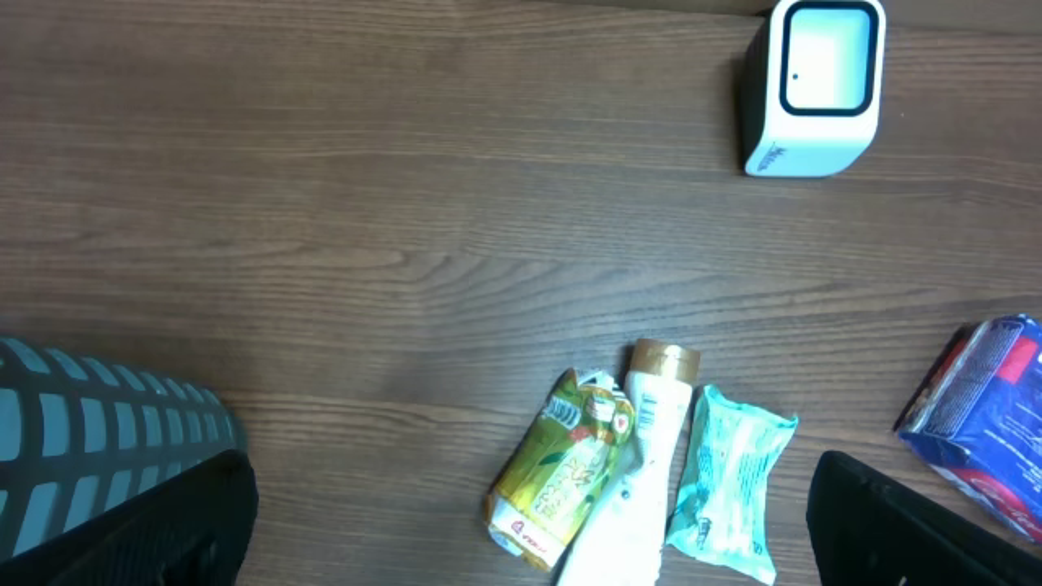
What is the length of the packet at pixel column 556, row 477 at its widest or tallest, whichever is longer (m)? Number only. 0.135
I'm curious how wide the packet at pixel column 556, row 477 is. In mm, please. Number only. 65
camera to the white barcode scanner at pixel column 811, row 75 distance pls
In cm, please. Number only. 40.2
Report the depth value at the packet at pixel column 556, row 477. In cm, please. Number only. 36.2
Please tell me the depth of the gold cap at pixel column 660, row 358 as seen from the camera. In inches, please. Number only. 14.8
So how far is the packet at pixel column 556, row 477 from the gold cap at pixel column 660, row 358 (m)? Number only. 0.110
